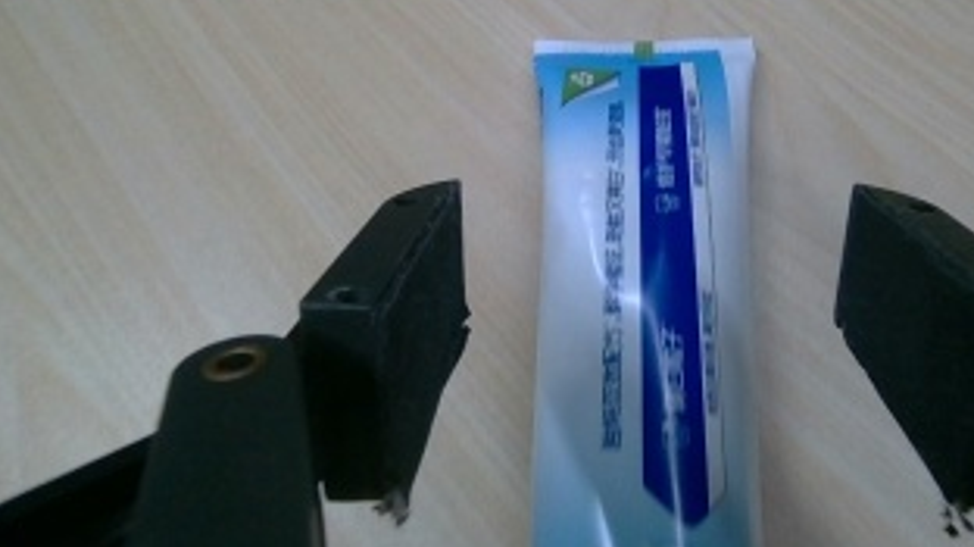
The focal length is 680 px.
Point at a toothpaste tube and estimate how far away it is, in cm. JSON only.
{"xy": [644, 457], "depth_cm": 12.7}
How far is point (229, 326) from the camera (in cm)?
16.2
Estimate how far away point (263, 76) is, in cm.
19.5
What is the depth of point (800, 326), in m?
0.156
